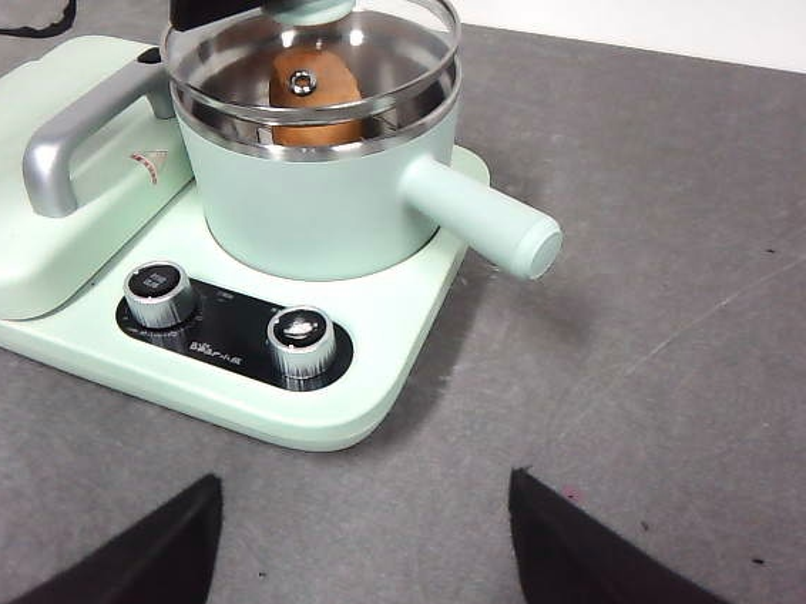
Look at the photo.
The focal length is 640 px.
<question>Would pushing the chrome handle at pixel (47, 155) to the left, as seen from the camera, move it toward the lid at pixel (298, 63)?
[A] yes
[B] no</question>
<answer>B</answer>
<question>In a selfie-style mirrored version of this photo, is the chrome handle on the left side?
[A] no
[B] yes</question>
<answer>A</answer>
